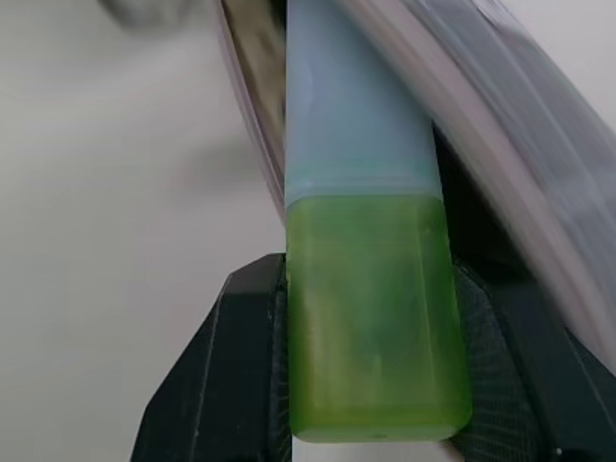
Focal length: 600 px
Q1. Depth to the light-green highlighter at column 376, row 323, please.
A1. Roughly 8.3 centimetres.

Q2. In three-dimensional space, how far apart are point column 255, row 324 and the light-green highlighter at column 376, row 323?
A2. Roughly 1.9 centimetres.

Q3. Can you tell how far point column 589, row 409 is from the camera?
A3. Roughly 6.3 centimetres.

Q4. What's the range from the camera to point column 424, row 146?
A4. Roughly 9.4 centimetres.

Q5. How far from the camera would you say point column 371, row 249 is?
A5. Roughly 8.8 centimetres.

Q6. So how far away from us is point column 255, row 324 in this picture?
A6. Roughly 7.3 centimetres.

